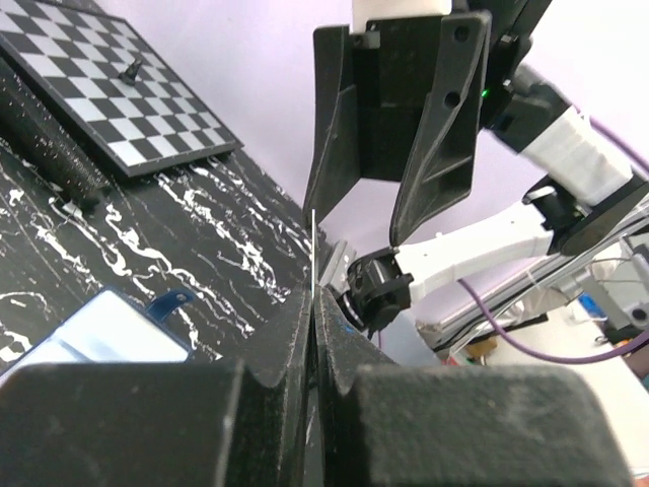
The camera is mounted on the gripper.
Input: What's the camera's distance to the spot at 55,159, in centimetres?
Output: Approximately 38.6 cm.
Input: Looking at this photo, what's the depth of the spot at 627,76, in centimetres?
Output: Approximately 59.5 cm.
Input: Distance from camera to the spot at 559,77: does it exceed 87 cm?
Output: No.
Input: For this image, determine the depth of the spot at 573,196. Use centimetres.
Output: Approximately 47.7 cm.
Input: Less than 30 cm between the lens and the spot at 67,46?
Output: No.
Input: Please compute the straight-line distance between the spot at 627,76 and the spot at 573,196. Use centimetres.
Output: Approximately 27.9 cm.
